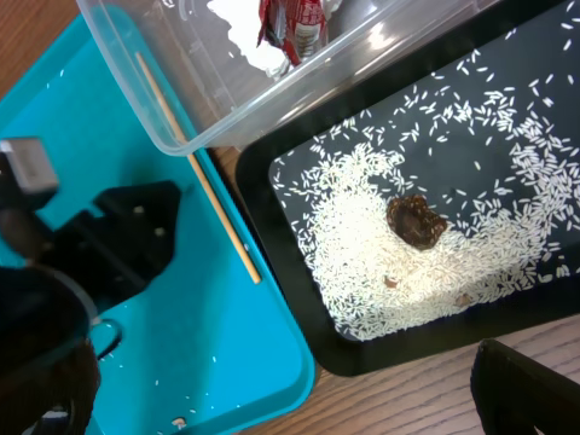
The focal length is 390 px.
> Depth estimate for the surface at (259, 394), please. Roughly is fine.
36 centimeters
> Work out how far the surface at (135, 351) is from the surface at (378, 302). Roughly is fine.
26 centimeters
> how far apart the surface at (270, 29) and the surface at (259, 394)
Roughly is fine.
30 centimeters
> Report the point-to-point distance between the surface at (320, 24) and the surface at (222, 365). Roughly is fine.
30 centimeters
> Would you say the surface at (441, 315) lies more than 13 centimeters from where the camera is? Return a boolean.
true
